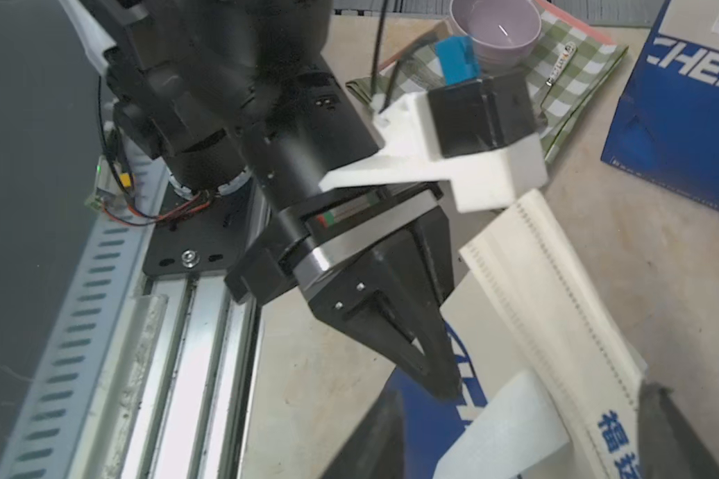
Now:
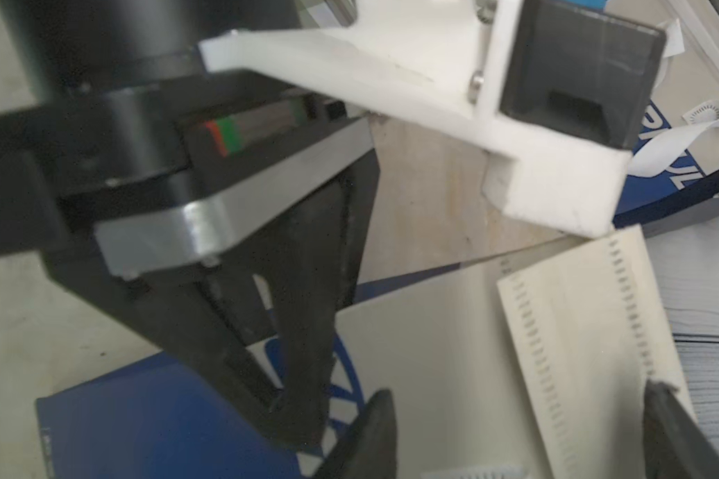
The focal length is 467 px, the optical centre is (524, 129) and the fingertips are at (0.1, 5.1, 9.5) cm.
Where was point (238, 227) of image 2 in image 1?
[339, 256]
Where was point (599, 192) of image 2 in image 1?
[498, 177]
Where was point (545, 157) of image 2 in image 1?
[465, 171]
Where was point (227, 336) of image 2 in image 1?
[400, 338]
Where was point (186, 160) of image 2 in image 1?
[307, 231]
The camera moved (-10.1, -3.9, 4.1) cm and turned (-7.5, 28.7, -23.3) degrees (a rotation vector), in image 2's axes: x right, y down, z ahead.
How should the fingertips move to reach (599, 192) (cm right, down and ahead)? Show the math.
In image 1: (498, 177)
Lens distortion: small
With the camera's turn undone = (498, 177) rotated by (7.5, -28.7, 23.3) degrees = (233, 49)
Disparity in x = 233 - 599 = -366 px
Pixels from centre = 233 - 524 = -291 px
Depth = (focal length * move right - pixels from centre * move ahead) / disparity = (467 * (-10.1) - (-291) * 4.1) / (-366) = (-4716.7 - (-1193.1)) / (-366) = -3523.6 / (-366) = 9.6 cm
Right of the camera = (x - centre x) * depth / focal length = (599 - 524) * 9.6 / 467 = 1.5 cm
Down from the camera = (y - centre y) * depth / focal length = (192 - 129) * 9.6 / 467 = 1.3 cm
Offset = (right, down, depth) - fingertips = (1.5, 1.3, 9.6) - (0.1, 5.1, 9.5) = (1.4, -3.8, 0.1) cm
Would closing now pinch that exact spot? no
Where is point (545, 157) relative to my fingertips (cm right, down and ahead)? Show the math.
In image 1: (465, 171)
Lens distortion: small
With the camera's turn undone = (465, 171) rotated by (7.5, -28.7, 23.3) degrees = (191, 24)
Disparity in x = 191 - 545 = -354 px
Pixels from centre = 191 - 524 = -333 px
Depth = (focal length * move right - pixels from centre * move ahead) / disparity = (467 * (-10.1) - (-333) * 4.1) / (-354) = (-4716.7 - (-1365.3)) / (-354) = -3351.4 / (-354) = 9.5 cm
Right of the camera = (x - centre x) * depth / focal length = (545 - 524) * 9.5 / 467 = 0.4 cm
Down from the camera = (y - centre y) * depth / focal length = (157 - 129) * 9.5 / 467 = 0.6 cm
Offset = (right, down, depth) - fingertips = (0.4, 0.6, 9.5) - (0.1, 5.1, 9.5) = (0.3, -4.5, 0.0) cm
Would closing now pinch that exact spot? no
